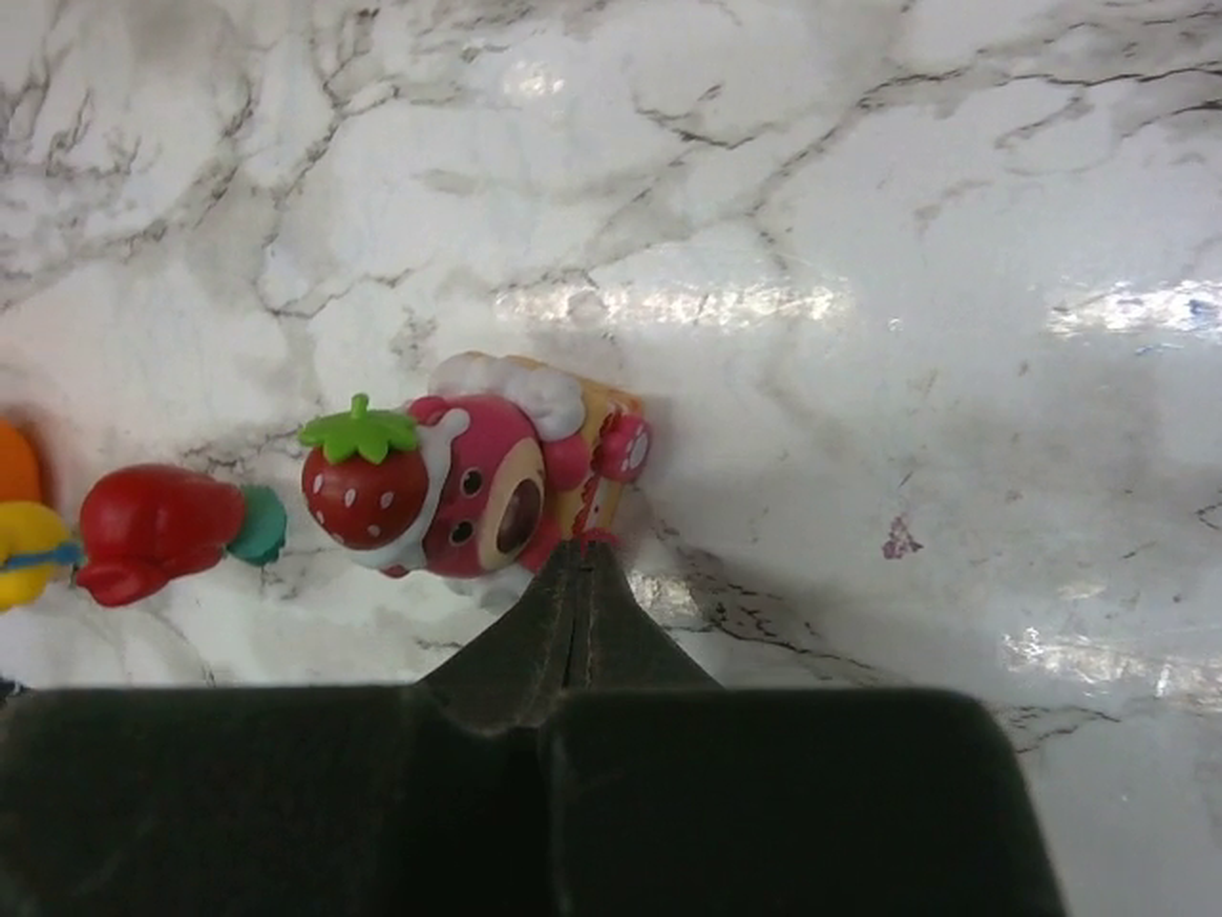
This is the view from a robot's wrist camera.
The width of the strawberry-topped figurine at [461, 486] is 4.4 cm.
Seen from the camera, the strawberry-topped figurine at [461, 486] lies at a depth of 13.1 cm.
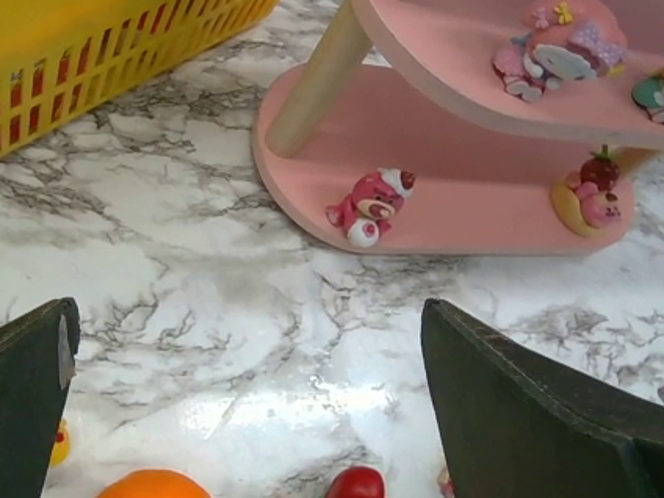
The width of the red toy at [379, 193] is 3.4 cm.
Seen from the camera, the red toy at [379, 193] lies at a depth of 42.4 cm.
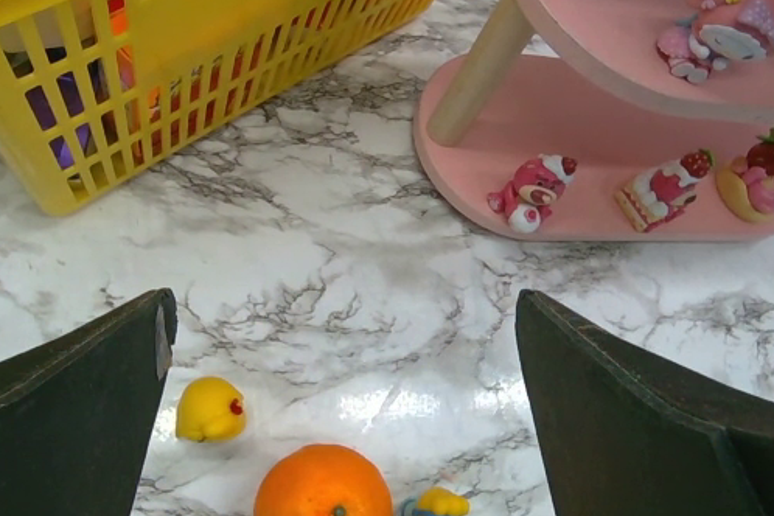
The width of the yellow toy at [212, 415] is 3.6 cm.
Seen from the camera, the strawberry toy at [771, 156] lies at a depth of 51.0 cm.
